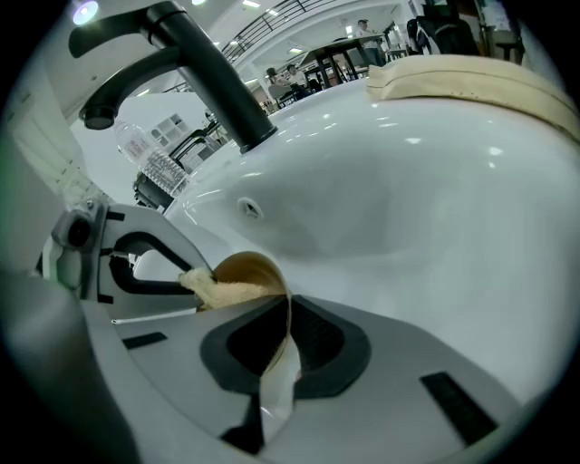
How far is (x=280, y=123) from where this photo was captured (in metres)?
0.11

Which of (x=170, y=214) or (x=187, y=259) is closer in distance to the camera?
(x=187, y=259)

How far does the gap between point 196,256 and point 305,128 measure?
148mm

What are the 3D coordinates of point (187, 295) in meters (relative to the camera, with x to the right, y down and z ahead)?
(-0.093, 0.062, 0.098)

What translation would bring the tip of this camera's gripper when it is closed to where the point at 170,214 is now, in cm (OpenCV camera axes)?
(-24.0, -8.1, 12.1)

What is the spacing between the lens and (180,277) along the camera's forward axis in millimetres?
100

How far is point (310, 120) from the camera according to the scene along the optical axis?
91 millimetres

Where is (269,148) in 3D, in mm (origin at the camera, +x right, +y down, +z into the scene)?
(-17, -66, 103)

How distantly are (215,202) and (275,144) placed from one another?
0.330 feet

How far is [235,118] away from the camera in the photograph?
9.7cm

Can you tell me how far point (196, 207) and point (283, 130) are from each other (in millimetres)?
166

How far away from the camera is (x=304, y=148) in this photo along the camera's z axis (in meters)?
0.09

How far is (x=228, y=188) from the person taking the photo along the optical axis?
131mm

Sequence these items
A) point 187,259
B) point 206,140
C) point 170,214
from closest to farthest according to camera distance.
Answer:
point 187,259 < point 170,214 < point 206,140

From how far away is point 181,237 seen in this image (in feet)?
0.36

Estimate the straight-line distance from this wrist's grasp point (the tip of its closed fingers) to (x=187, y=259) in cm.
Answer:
9.3

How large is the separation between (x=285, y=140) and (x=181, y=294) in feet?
0.52

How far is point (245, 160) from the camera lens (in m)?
0.12

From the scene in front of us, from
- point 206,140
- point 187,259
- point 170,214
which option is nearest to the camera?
point 187,259

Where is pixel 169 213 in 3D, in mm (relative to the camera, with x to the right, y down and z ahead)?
(-259, -31, 235)

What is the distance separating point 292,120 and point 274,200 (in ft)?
0.25

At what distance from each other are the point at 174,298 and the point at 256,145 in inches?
6.23

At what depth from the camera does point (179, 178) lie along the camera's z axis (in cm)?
24.8

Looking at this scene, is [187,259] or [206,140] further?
[206,140]
